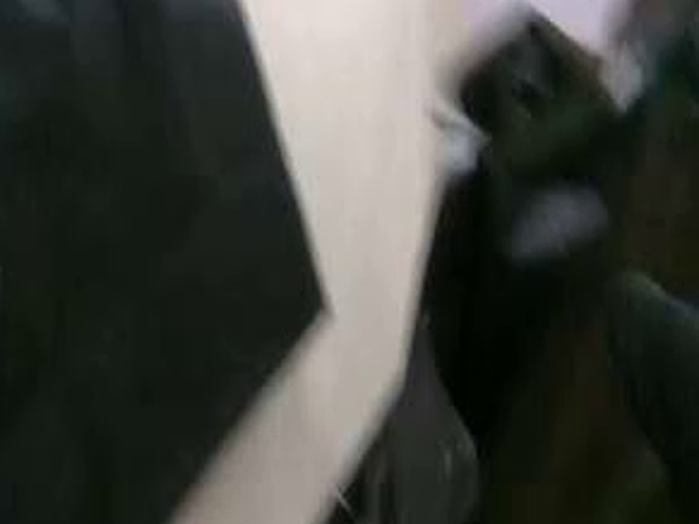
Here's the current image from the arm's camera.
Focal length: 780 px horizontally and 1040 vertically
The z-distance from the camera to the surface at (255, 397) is 55.2 cm.
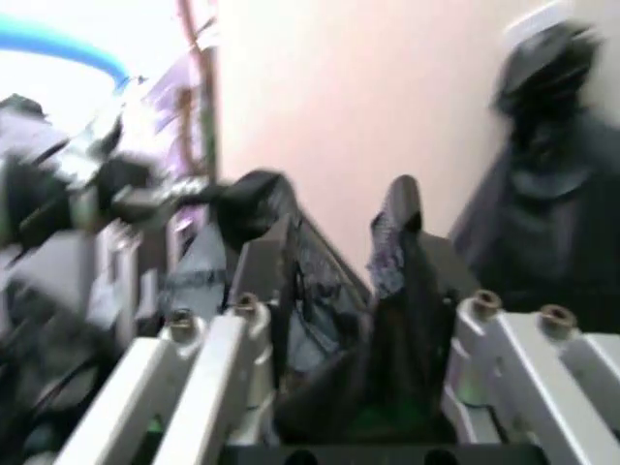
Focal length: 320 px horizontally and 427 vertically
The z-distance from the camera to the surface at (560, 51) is 26.1 cm.
